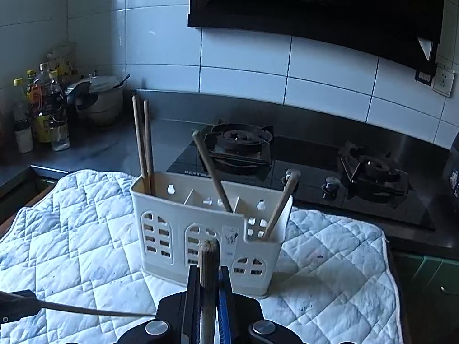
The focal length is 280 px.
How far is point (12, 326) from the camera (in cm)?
29.4
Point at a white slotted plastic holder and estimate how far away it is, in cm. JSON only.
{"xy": [184, 212], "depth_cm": 31.7}
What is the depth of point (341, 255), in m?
0.45
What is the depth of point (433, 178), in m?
0.80
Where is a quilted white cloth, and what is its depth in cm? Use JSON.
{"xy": [73, 248], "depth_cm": 43.8}
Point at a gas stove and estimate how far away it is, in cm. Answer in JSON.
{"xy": [352, 179], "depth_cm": 71.1}
